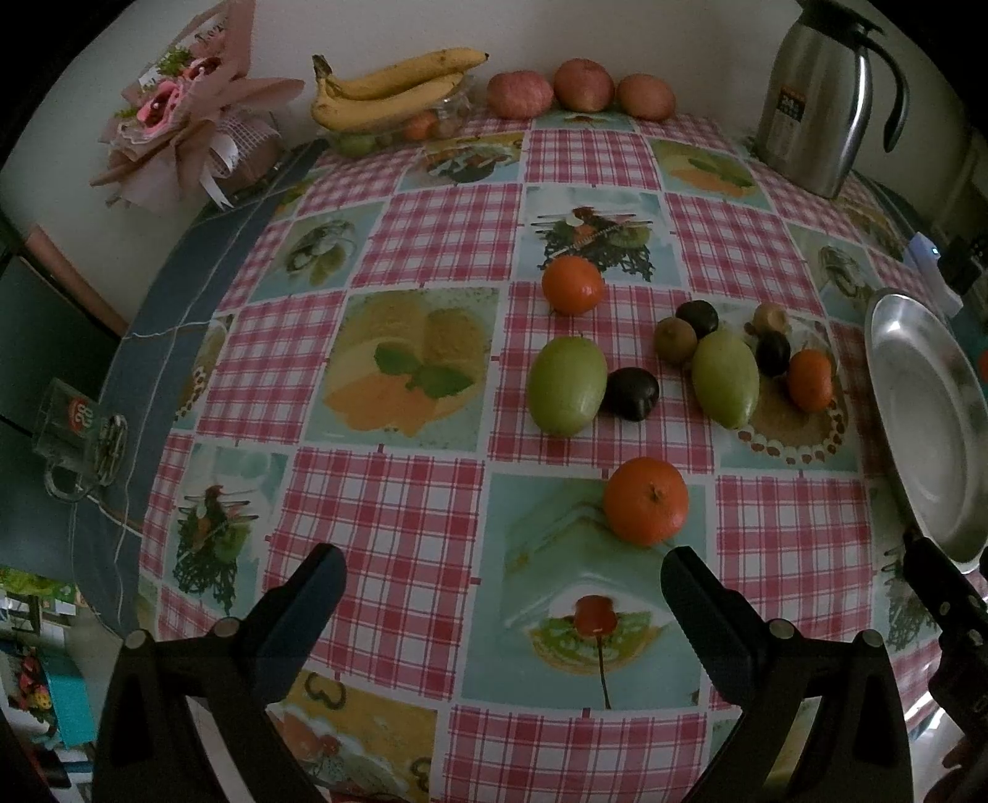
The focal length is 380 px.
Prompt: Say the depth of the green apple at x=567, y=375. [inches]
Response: about 6.9 in

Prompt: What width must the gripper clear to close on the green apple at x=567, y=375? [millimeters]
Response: about 37 mm

